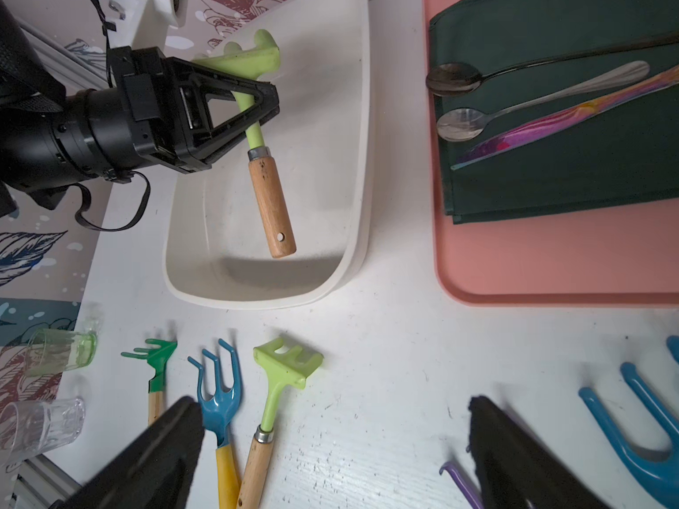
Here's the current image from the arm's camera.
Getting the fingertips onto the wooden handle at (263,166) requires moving 2.2 inches to the left, 1.2 inches up and 7.0 inches forward.
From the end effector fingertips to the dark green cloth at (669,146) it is 12.0 inches.
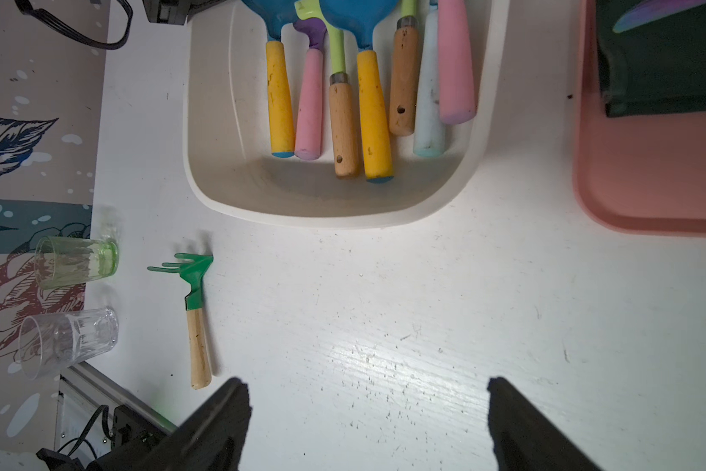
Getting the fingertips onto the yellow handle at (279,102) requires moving 3.5 inches to the left, 2.6 inches up and 10.1 inches forward.
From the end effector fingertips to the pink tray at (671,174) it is 9.1 inches.
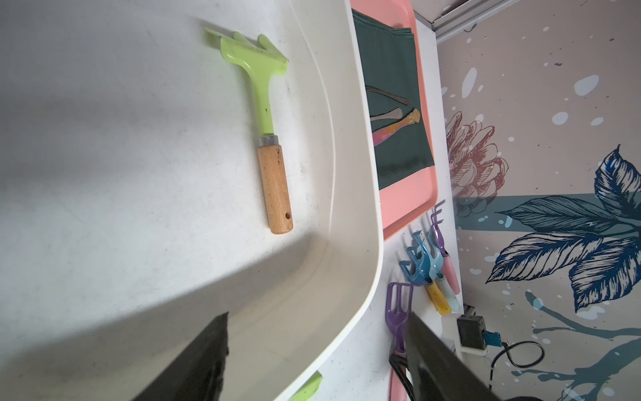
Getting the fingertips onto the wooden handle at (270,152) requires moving 1.7 inches to the left, 1.1 inches up and 5.4 inches forward.
